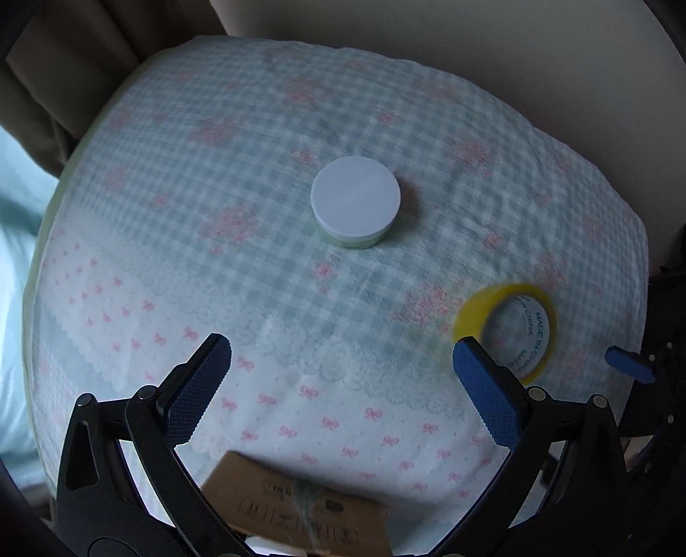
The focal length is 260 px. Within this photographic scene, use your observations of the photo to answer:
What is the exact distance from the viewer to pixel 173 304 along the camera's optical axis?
21.4 cm

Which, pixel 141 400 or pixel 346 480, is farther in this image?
pixel 346 480

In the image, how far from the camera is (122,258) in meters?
0.22

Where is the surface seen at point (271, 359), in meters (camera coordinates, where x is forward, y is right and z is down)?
(0.210, -0.061, 0.082)

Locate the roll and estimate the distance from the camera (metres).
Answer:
(515, 325), 0.212 metres

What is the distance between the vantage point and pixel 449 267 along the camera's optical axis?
22.1 cm

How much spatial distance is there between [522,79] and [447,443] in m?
0.54

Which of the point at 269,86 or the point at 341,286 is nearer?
the point at 341,286

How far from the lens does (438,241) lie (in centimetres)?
22.4

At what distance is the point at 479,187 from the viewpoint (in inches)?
9.16

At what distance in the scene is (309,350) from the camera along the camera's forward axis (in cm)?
21.2

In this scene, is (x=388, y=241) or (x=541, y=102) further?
(x=541, y=102)

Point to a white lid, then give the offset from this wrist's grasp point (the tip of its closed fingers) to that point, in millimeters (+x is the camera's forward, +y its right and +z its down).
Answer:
(355,206), offset (59, 9, -76)

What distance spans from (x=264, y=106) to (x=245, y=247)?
16.0 centimetres

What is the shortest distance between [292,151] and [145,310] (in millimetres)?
218

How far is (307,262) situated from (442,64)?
1.433ft

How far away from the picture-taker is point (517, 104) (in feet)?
1.14

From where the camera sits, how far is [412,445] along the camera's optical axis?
0.20 m

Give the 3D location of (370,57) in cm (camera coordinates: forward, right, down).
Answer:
(26.7, 3.5, -26.7)
